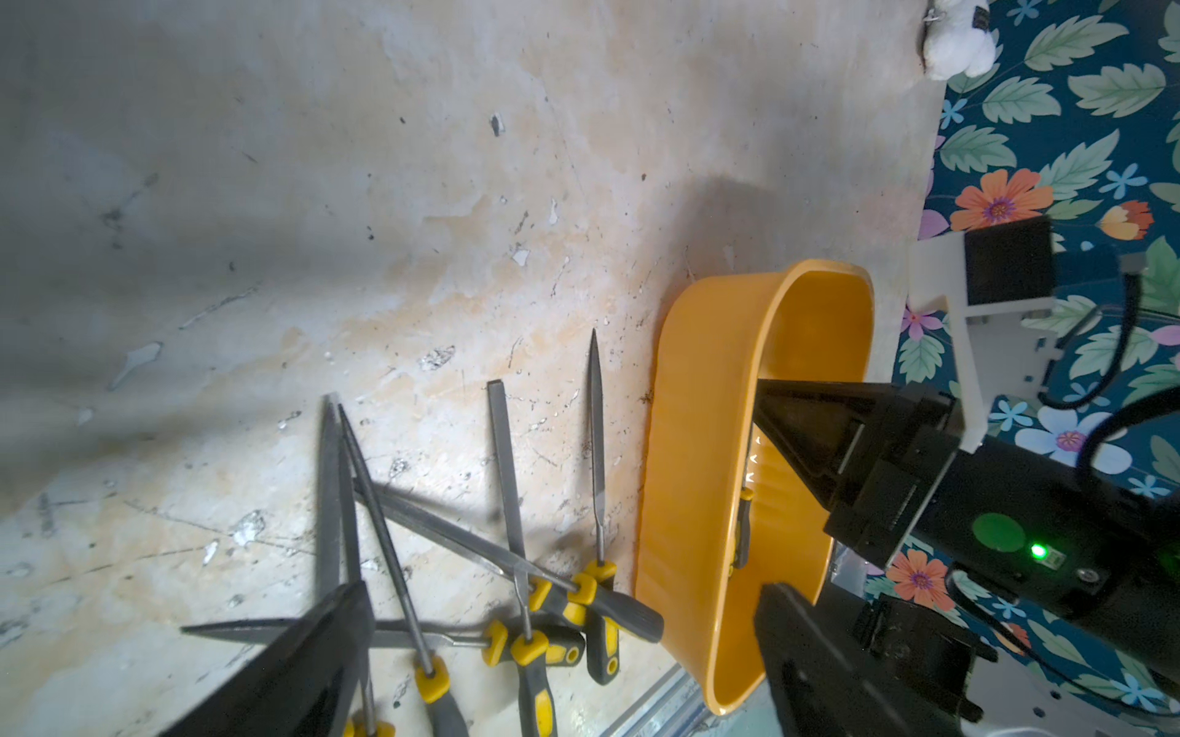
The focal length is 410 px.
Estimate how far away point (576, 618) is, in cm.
22.1
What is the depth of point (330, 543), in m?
0.148
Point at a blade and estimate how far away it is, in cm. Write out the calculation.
Position in the image: (596, 366)
Opposite edges: (594, 330), (601, 563)
Span in pixels = √((601 - 594)² + (563 - 330)²) = 233 px
Actual span ≈ 11.6 cm
Distance from the camera = focal length · actual span / span in pixels = 410 · 11.6 / 233 = 20.4 cm
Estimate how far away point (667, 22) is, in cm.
20.6
